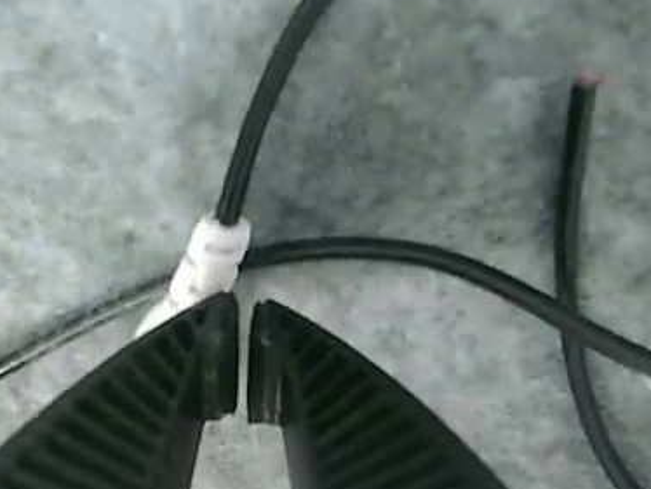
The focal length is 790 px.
- depth check: the spot at x=434, y=14 vs the spot at x=608, y=455, which is farther
Answer in JSON.
- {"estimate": "spot at x=608, y=455"}
- From the camera's point of view, is the spot at x=594, y=261 or the spot at x=23, y=68 farther away? Answer in JSON.
- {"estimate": "spot at x=594, y=261"}
- Give the depth of the white plug @ x=204, y=270 relative to the camera. (Unit: centimetres) Round it. Answer in JSON.
- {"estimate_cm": 13}
